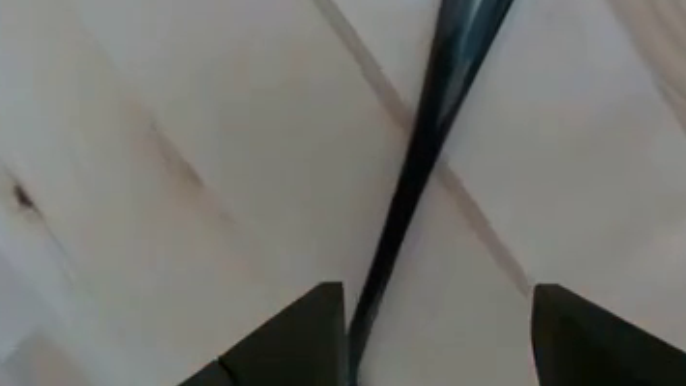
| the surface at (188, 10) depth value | 12.4 centimeters |
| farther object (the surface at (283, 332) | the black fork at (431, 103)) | The black fork at (431, 103) |
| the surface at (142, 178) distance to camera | 13.2 centimeters |
